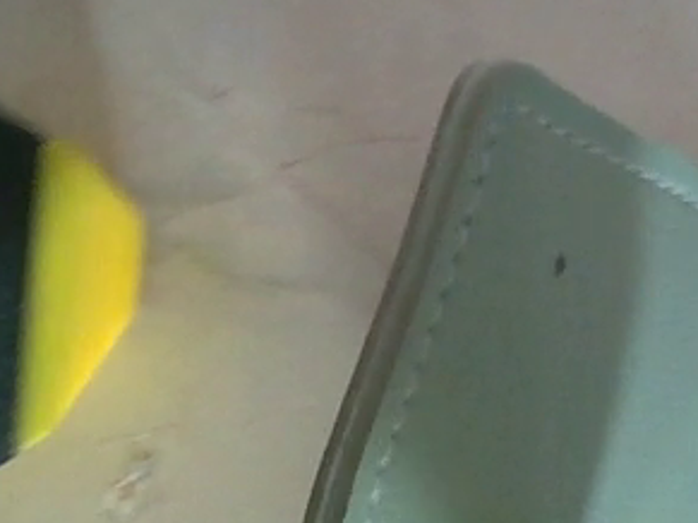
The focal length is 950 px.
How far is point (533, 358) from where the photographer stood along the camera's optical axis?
10.2 centimetres

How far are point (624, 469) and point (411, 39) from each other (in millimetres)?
68

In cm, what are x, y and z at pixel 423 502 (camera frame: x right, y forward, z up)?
(0.7, 9.0, -2.3)

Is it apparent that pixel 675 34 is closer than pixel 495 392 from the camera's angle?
No

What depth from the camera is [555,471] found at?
103 mm

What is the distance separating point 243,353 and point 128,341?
0.018 metres

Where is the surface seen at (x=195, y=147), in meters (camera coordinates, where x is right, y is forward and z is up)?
(-0.023, 0.143, 0.017)

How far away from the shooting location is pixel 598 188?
4.41 inches

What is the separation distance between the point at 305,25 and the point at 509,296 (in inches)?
2.40

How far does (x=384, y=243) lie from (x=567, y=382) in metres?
0.042

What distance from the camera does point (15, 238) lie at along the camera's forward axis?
10.3 cm

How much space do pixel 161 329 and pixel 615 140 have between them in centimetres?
7.1

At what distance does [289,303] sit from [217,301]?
0.43 inches

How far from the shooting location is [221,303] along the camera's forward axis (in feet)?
0.464

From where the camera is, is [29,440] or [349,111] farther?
[349,111]

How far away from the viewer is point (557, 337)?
4.11 inches

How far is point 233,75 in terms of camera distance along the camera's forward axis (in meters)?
0.142

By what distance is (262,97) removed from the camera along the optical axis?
0.142 meters

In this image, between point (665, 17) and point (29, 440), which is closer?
point (29, 440)

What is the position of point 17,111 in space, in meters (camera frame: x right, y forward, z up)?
(-0.050, 0.147, 0.023)

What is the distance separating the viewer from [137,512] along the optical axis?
142 millimetres
